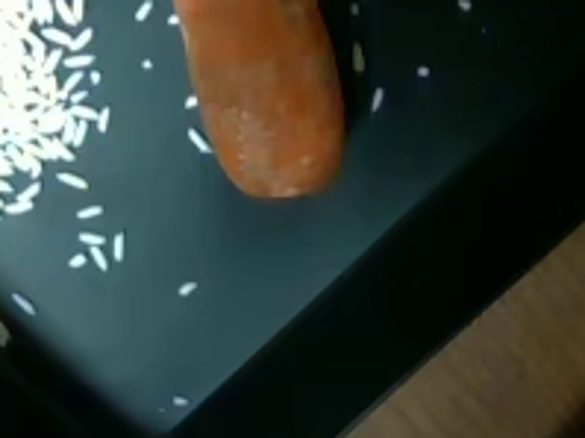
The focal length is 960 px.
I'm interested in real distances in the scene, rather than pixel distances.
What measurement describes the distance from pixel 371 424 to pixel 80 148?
3.73 inches

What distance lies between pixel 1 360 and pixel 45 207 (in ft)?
0.122

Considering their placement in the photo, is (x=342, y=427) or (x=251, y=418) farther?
(x=251, y=418)

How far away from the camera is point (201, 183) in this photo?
0.209 meters

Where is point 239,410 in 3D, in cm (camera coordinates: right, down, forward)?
(-1.2, 4.2, 21.5)

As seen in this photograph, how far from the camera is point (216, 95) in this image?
183mm

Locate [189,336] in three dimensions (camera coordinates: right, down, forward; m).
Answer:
(-0.024, 0.026, 0.218)

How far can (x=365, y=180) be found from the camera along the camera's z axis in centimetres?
21.2

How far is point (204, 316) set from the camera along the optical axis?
217 mm

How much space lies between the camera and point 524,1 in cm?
20.5

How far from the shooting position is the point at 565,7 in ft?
0.675

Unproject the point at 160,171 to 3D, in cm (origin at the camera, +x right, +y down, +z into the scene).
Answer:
(-2.9, -1.0, 20.7)

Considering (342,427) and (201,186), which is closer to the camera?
(342,427)

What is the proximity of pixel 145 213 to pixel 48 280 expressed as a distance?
0.087 feet

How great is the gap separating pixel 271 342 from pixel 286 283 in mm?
14

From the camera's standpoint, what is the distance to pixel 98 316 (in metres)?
0.215

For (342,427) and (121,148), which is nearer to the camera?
(342,427)

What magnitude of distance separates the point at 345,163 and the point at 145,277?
0.051 meters

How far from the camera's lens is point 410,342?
0.616 ft

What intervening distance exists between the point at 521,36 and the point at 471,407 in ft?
0.290

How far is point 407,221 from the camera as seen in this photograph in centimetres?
21.5
